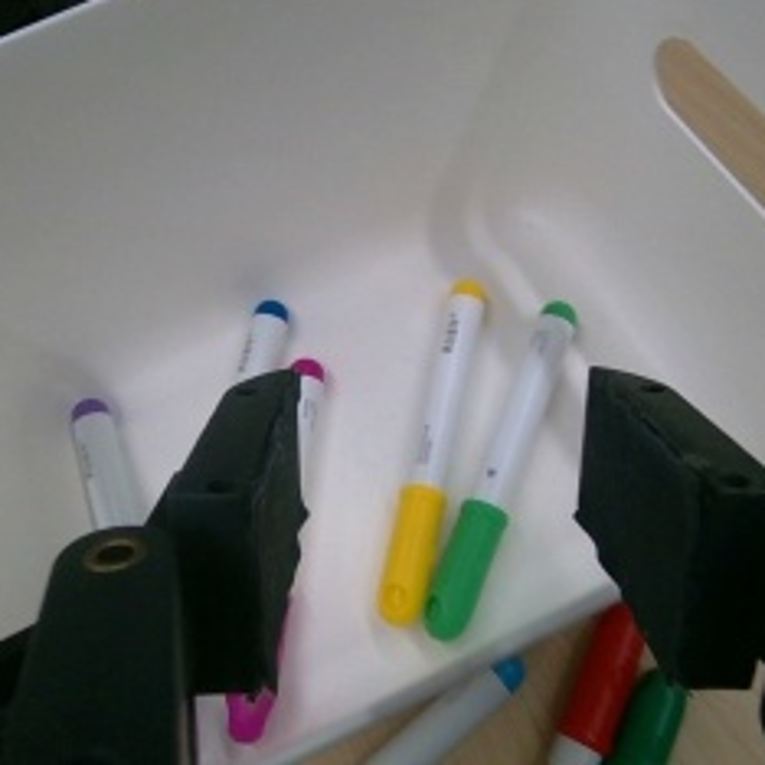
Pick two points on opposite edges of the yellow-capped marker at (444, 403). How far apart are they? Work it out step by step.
Actual size ≈ 13.4 cm
Edges: (396, 624), (472, 282)
Apparent size = √((472 − 396)² + (624 − 282)²) = 350 px
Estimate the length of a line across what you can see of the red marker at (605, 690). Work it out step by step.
Actual size ≈ 1.6 cm
Edges: (576, 680), (625, 698)
Apparent size = √((625 − 576)² + (698 − 680)²) = 52 px
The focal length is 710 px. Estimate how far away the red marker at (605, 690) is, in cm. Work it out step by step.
Depth = focal length × actual size ÷ apparent size = 710 × 1.6 ÷ 52 = 21.8 cm
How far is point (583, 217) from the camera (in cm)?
28.3
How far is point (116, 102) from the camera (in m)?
0.20
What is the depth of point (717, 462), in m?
0.07
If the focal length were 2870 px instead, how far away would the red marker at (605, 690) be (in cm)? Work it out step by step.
Depth = focal length × actual size ÷ apparent size = 2870 × 1.6 ÷ 52 = 88.3 cm
